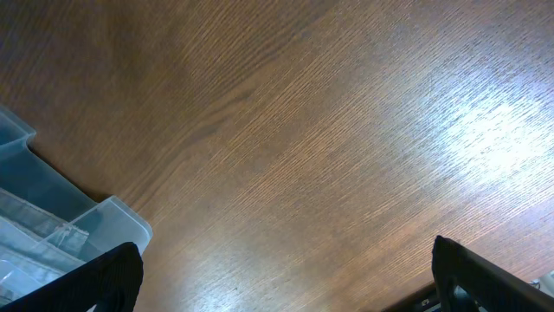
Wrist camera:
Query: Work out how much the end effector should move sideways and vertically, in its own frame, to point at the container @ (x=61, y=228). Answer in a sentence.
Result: Go 20.9 centimetres to the left and 10.6 centimetres down.
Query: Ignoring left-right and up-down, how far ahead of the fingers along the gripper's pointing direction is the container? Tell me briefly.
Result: Estimated 14.3 centimetres.
